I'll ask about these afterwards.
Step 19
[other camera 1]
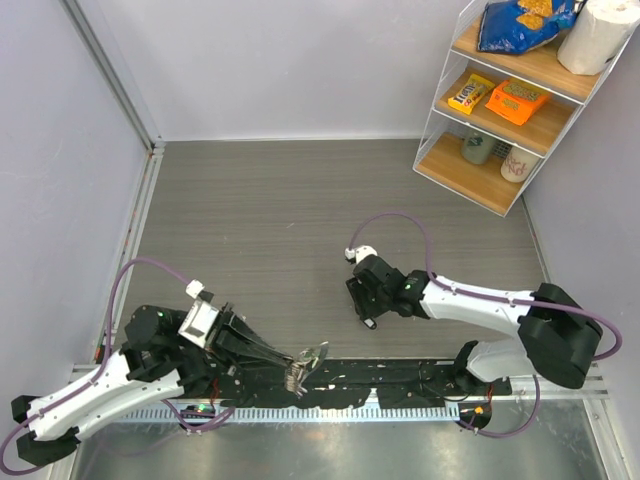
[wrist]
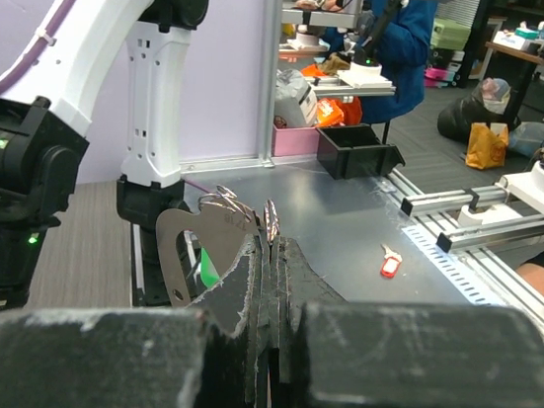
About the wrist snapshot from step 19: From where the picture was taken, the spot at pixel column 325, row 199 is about 783 mm away.
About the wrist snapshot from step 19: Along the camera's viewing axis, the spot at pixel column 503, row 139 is 2782 mm out.
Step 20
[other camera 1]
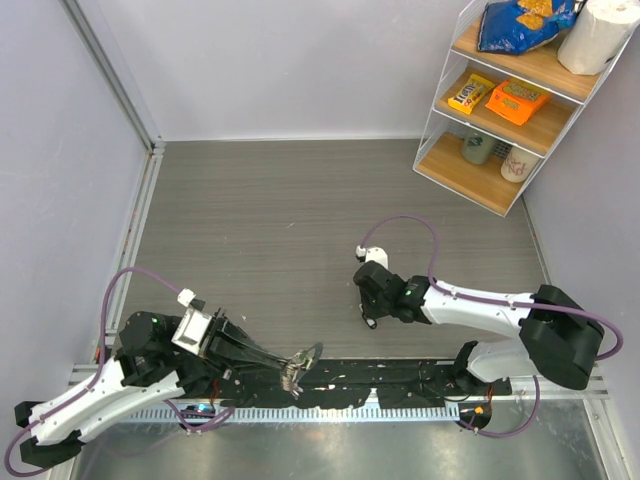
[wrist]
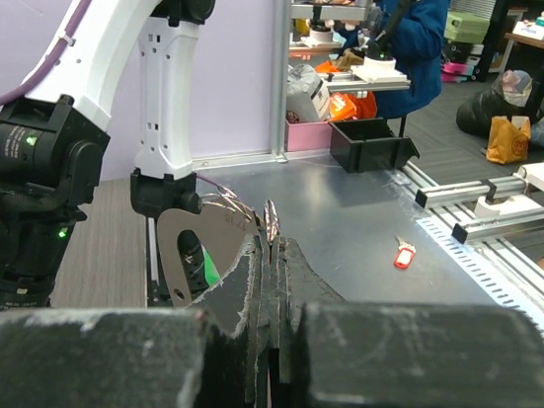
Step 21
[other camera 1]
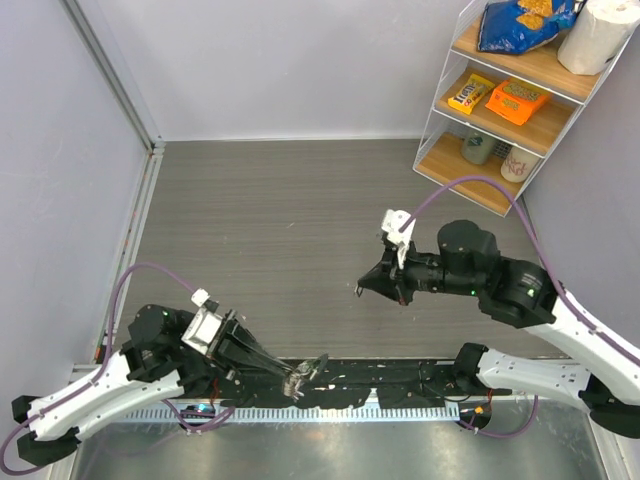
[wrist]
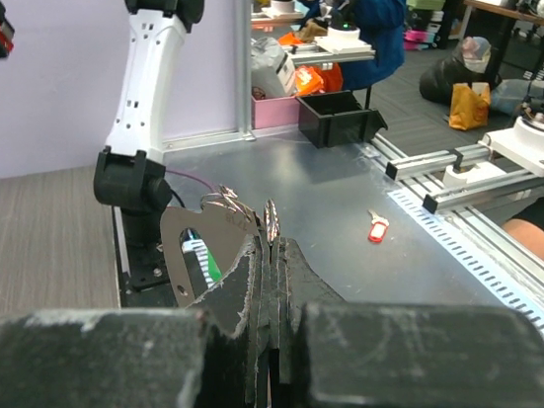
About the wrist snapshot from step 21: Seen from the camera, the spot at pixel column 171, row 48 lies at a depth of 502 mm.
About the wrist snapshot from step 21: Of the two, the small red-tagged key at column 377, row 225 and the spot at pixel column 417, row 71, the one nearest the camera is the small red-tagged key at column 377, row 225.
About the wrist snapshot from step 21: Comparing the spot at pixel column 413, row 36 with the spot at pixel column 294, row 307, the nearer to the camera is the spot at pixel column 294, row 307.
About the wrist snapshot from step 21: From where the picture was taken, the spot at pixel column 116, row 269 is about 547 mm away.
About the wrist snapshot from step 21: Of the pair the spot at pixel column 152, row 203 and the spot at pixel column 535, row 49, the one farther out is the spot at pixel column 535, row 49.
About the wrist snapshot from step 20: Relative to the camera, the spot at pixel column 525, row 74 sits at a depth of 2801 mm.
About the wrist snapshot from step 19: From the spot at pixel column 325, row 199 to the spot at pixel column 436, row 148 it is 2612 mm.
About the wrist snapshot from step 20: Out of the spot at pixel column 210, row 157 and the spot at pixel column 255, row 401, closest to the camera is the spot at pixel column 255, row 401.
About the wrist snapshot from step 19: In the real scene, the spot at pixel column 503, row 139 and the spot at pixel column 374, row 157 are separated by 2471 mm, point to point.
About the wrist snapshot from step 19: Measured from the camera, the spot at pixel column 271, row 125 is 870 mm away.
